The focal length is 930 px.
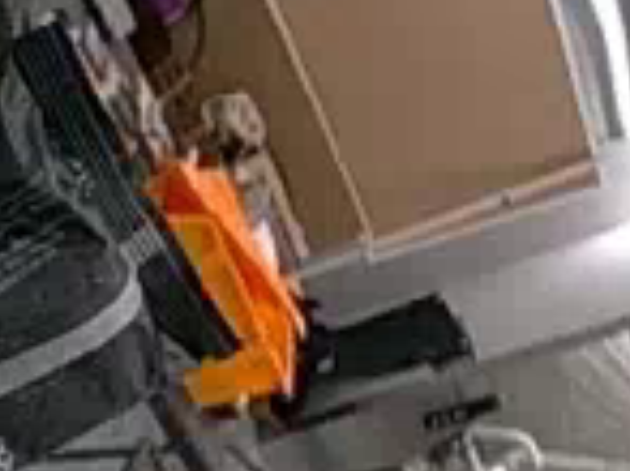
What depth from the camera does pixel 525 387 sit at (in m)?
5.283

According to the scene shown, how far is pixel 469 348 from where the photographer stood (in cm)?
527.4

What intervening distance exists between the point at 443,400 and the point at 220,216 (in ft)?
13.385

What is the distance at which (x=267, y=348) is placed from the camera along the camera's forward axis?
1398mm

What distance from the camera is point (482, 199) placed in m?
3.882

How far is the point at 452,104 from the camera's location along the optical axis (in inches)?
145.48

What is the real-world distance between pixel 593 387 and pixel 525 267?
2.431 feet

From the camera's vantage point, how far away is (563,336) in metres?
5.226

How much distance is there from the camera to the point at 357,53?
356.0 cm

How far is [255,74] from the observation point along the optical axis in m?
3.545

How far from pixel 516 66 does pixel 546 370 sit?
7.026 feet

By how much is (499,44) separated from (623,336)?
2.231 meters

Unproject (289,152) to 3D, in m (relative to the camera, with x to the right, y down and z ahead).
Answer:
(-0.117, -0.315, 3.687)

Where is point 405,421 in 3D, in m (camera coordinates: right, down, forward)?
(0.460, 1.010, 5.174)

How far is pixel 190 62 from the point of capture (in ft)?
11.167

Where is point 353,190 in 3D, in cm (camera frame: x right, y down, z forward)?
(12.7, -16.8, 379.4)
